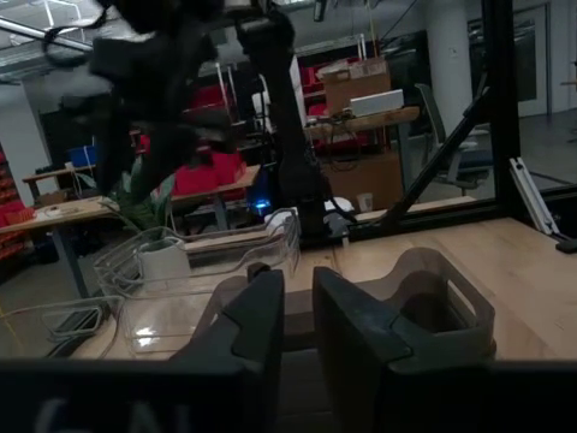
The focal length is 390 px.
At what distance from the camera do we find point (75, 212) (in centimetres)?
257.5

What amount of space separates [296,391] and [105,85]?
31.7 cm

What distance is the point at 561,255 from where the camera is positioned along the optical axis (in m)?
0.567

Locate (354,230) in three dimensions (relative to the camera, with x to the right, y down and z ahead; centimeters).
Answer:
(12.9, 2.8, 78.5)

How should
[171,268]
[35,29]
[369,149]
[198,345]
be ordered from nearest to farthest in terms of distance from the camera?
[198,345] < [171,268] < [369,149] < [35,29]

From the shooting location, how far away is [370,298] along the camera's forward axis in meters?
0.085

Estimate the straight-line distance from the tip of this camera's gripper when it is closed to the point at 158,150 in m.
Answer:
0.290

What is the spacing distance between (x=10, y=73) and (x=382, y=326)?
5.835 metres

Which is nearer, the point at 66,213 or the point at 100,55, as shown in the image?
the point at 100,55

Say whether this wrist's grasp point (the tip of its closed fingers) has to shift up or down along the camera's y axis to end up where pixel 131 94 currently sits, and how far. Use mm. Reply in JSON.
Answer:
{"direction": "up", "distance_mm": 136}

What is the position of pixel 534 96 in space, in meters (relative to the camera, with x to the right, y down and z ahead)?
(2.916, -1.422, 4.758)

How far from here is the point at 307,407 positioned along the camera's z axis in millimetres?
248

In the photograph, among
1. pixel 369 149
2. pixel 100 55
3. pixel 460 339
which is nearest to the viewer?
pixel 460 339

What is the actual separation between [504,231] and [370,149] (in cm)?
194.5

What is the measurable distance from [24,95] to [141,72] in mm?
5422

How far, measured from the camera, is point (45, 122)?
4.640 metres

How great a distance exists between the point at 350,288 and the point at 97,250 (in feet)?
13.362

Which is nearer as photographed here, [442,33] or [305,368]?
[305,368]

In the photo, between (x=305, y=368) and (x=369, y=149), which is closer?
(x=305, y=368)

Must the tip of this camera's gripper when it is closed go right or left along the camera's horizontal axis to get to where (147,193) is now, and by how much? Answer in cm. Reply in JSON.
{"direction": "left", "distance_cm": 14.2}

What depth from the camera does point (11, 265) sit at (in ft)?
12.507

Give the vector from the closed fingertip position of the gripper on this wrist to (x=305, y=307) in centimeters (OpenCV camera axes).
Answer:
(1.1, 6.6, 25.8)

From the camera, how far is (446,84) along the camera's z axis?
14.192ft

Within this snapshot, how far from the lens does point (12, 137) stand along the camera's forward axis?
4.637 meters

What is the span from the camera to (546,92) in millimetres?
4723

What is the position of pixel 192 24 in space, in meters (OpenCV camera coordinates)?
(-0.097, -0.194, 0.390)

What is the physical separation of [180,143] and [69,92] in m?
0.126
